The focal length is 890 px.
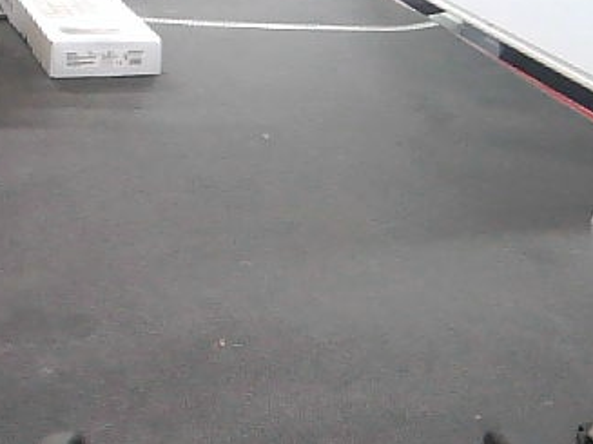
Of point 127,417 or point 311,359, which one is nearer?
point 127,417

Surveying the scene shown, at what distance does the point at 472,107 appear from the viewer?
3.850 ft

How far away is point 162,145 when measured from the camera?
93.8 cm

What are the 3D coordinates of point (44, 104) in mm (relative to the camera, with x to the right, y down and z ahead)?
(-281, -131, 1006)

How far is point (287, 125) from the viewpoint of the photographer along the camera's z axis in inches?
40.72

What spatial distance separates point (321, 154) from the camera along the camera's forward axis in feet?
3.178

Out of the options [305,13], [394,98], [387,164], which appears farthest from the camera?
[305,13]

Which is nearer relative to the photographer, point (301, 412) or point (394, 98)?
point (301, 412)

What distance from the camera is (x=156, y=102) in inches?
41.56

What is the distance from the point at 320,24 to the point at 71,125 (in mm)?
635

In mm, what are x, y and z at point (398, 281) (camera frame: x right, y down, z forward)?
(83, 49, 730)

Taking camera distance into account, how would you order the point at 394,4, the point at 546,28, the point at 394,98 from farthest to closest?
the point at 394,4
the point at 546,28
the point at 394,98

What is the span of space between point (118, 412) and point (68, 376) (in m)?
0.050

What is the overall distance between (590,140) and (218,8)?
681 millimetres

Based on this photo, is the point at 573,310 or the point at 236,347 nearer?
the point at 236,347

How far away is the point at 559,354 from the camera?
65.8cm

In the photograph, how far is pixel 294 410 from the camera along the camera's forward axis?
1.842 ft

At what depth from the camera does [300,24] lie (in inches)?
57.93

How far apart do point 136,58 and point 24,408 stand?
0.670 meters

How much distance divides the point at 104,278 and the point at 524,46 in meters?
0.918

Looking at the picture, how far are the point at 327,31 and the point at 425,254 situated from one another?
29.14 inches

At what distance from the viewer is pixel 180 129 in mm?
984

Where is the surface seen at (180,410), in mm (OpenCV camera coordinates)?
(-72, 117, 548)
